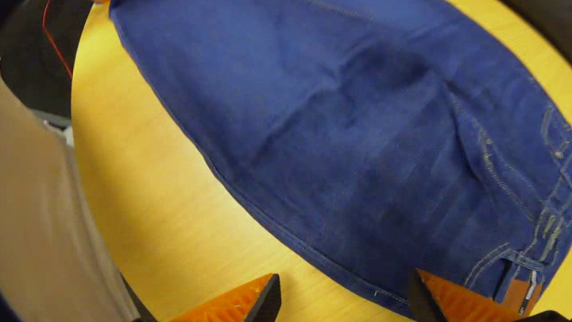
Question: Tell me the distance between the camera and the waistband located at (562, 195). Report lengths in cm.
Answer: 15.3

Question: Tell me the distance between the camera and the spot at pixel (325, 124). Report lengths in cm.
Answer: 20.5

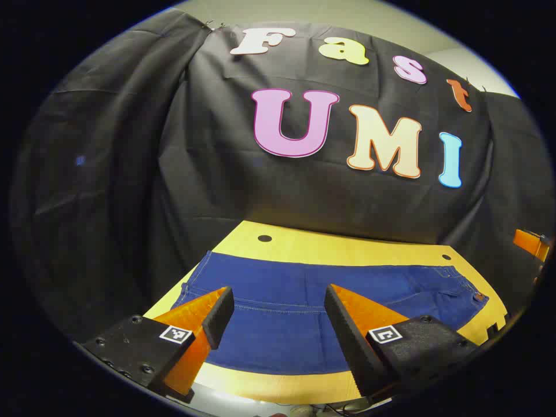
Question: Tell me the distance between the camera and the yellow wooden table located at (328, 246). Report lengths in cm.
Answer: 56.7

Question: Tell me the distance between the camera and the spot at pixel (220, 106). Report lengths in cm.
Answer: 57.5

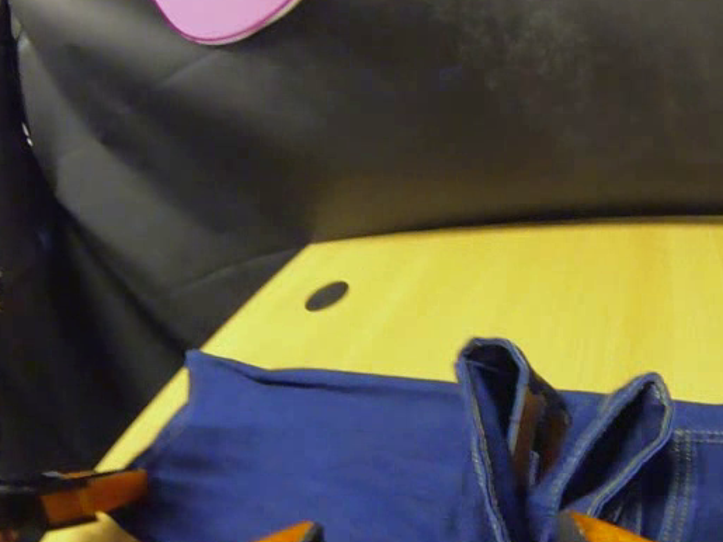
Question: Tell me the distance between the camera and the jeans located at (327, 483). Report lengths in cm.
Answer: 28.0

Question: Tell me the distance between the camera and the spot at pixel (433, 292). Report lengths in cm.
Answer: 44.5

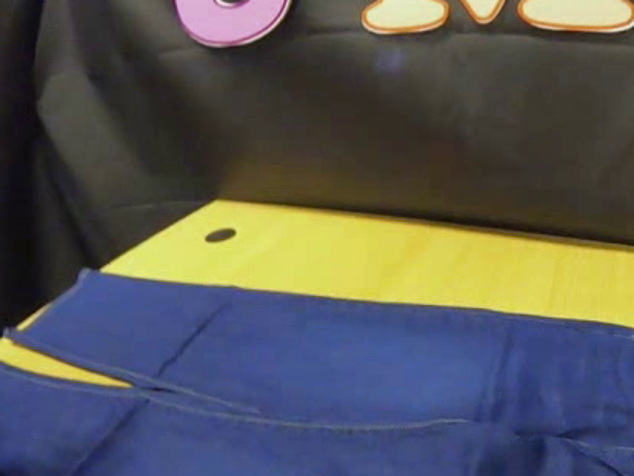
Question: Tell me the distance between the camera and the jeans located at (448, 445). Report lengths in cm.
Answer: 35.4

Question: Tell me the distance between the camera and the spot at pixel (422, 355). Report lengths in cm.
Answer: 48.0

